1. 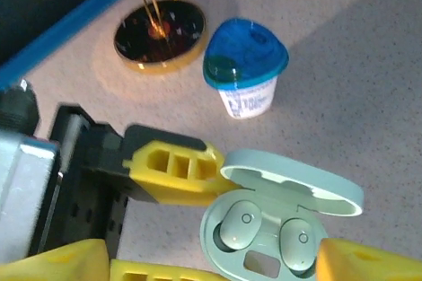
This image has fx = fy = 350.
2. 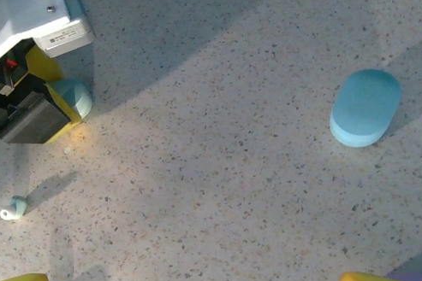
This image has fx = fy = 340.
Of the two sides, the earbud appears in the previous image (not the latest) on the right.
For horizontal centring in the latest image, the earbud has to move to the right.
